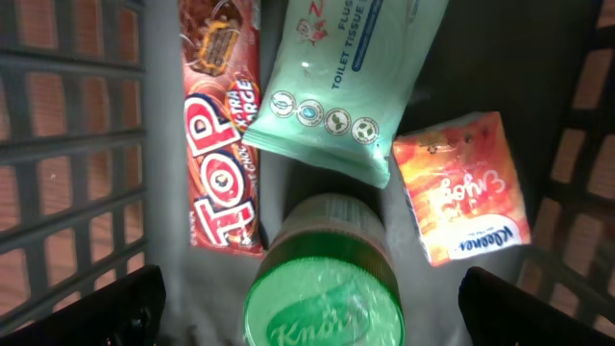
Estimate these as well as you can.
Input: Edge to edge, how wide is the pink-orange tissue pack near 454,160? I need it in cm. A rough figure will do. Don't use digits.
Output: Five centimetres.
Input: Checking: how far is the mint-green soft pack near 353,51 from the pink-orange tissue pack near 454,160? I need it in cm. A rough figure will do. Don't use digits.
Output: Seven centimetres.
